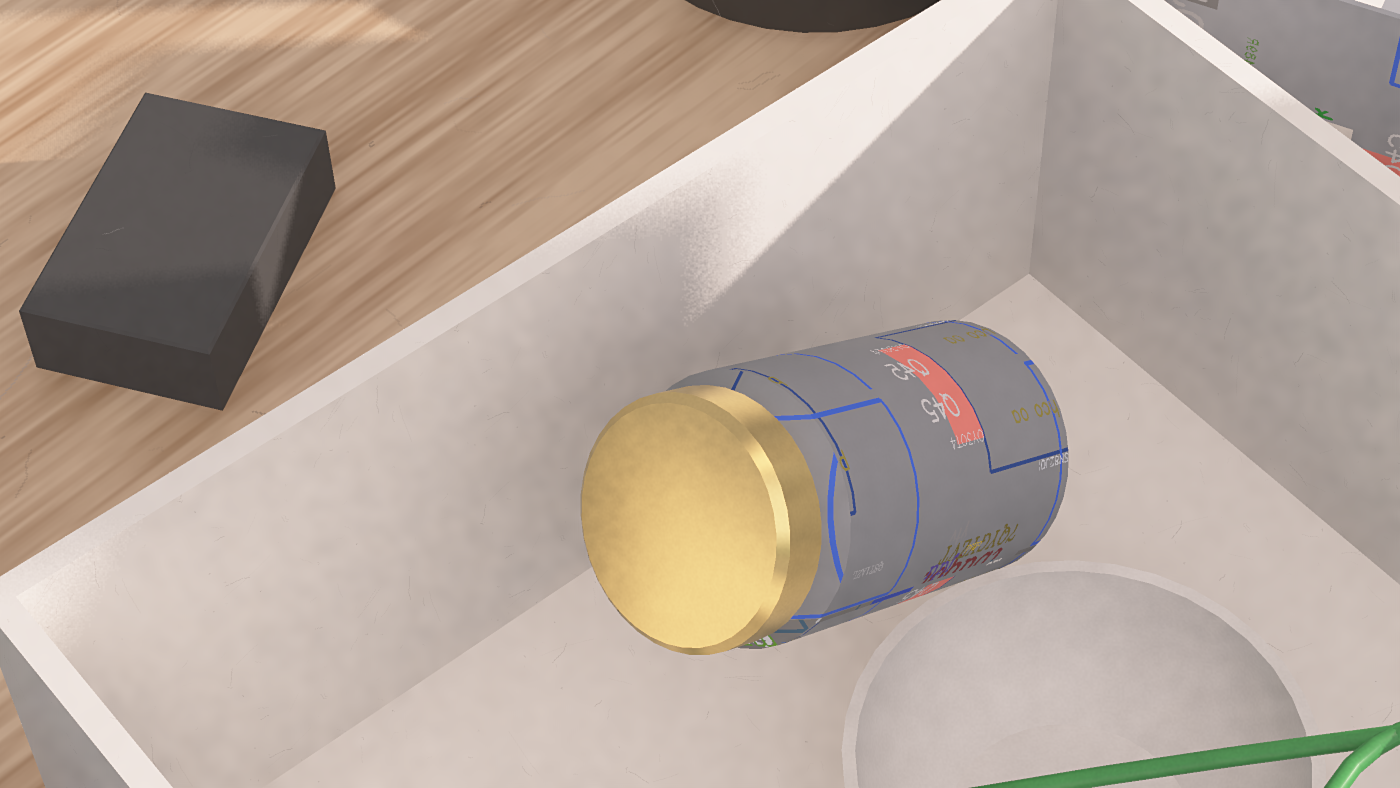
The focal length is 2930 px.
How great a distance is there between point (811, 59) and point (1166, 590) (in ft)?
0.752

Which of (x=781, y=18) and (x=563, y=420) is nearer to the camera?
(x=563, y=420)

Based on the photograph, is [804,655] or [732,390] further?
[804,655]

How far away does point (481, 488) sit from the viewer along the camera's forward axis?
673 millimetres

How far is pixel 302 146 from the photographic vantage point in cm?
79.1

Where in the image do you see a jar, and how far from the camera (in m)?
[822,485], 0.609 m

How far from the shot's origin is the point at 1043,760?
2.256 feet

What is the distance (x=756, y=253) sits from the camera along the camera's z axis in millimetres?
689

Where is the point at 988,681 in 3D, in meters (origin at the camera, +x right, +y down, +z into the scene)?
(0.068, 0.068, 0.692)

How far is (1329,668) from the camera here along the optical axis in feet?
2.319

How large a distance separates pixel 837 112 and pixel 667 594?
0.416ft

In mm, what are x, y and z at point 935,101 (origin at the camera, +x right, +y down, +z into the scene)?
(56, -70, 699)

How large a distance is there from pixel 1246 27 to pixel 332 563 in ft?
0.875

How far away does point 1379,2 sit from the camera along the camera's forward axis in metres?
0.712

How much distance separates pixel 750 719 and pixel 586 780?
1.66 inches

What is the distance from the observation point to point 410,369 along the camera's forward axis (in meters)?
0.626

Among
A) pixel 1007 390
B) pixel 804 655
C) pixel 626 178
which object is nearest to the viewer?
pixel 1007 390

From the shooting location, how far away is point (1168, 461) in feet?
2.449
